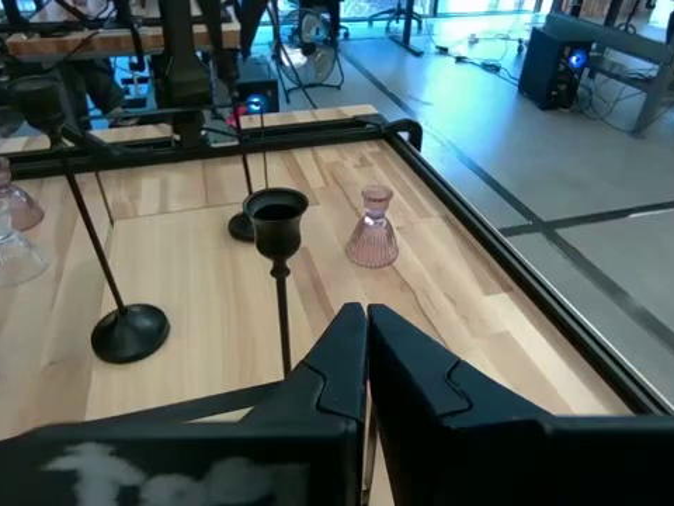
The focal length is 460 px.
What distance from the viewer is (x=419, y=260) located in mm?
597

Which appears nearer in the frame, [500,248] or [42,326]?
[42,326]

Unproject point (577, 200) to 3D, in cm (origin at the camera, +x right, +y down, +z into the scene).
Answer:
(135.5, -29.7, 261.9)

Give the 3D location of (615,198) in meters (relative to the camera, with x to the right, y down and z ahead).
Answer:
(1.582, -0.308, 2.643)

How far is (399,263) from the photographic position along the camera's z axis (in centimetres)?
59.1

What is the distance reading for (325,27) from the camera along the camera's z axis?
3.625 metres

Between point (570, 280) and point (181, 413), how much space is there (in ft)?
7.122

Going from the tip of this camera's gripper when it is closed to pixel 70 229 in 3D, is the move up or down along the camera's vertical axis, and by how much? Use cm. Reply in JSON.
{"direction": "up", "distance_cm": 5.1}

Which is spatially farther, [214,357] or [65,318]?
[65,318]

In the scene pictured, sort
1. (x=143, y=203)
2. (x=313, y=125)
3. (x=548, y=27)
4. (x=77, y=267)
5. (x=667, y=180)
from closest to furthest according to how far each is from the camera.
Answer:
(x=77, y=267) → (x=143, y=203) → (x=313, y=125) → (x=667, y=180) → (x=548, y=27)

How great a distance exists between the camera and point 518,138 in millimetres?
3265

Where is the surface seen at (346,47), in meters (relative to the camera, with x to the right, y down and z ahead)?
(0.095, -2.266, 5.064)

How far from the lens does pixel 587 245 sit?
90.19 inches

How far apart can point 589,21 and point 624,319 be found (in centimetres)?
267.6

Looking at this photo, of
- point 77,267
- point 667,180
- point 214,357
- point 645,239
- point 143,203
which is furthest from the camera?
point 667,180

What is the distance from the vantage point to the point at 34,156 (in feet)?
2.552

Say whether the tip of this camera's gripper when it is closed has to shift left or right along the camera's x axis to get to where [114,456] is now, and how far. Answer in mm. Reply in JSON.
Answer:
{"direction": "left", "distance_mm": 24}

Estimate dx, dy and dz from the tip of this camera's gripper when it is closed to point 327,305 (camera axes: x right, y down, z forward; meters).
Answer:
(-0.019, 0.041, 0.417)

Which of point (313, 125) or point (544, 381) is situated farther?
point (313, 125)

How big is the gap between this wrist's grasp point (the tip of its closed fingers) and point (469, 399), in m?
0.046

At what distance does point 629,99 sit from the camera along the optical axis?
3720mm

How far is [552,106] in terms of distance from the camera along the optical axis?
3.688 m

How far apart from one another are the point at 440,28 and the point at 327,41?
2.625 meters

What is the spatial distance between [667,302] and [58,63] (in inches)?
101.45

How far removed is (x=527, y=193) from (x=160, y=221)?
248.3 centimetres

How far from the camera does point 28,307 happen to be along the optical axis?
0.508 metres

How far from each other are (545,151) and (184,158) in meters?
2.890
